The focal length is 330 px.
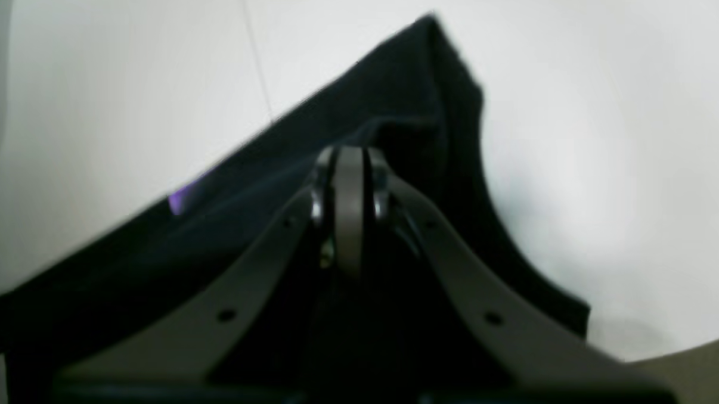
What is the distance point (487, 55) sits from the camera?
0.220 m

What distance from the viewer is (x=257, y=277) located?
69mm

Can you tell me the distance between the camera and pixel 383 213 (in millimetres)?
96

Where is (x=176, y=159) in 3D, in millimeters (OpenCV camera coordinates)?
(-175, -41, 310)

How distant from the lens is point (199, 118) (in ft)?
0.985

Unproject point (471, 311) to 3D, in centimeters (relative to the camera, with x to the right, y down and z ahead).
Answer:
(2.0, 2.0, 5.9)

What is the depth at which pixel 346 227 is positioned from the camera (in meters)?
0.095

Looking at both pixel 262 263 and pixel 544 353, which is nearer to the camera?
pixel 544 353

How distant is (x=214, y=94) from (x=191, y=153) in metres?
0.058

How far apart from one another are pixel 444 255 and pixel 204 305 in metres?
0.051

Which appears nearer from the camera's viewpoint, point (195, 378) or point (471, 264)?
point (195, 378)

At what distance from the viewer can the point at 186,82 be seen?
0.309 m

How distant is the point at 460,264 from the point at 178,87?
1.102ft

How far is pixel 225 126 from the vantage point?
0.287m

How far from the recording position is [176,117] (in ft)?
1.026

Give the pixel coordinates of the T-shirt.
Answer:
(393,94)
